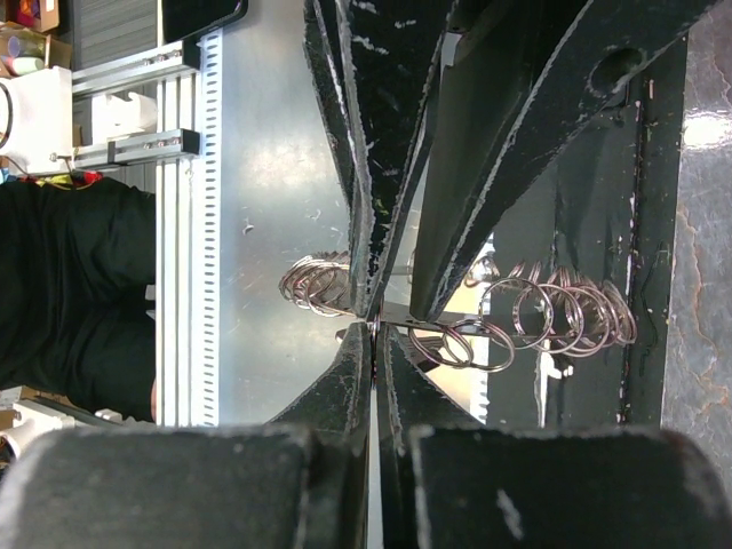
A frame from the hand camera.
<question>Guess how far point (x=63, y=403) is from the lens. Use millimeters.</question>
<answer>854</answer>
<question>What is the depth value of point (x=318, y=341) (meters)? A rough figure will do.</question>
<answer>0.55</answer>
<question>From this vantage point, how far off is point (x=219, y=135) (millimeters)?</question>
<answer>621</answer>
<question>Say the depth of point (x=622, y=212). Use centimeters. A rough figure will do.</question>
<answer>39</answer>
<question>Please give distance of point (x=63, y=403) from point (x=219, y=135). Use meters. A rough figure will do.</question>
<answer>0.57</answer>
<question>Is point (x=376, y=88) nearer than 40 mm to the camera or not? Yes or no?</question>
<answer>no</answer>
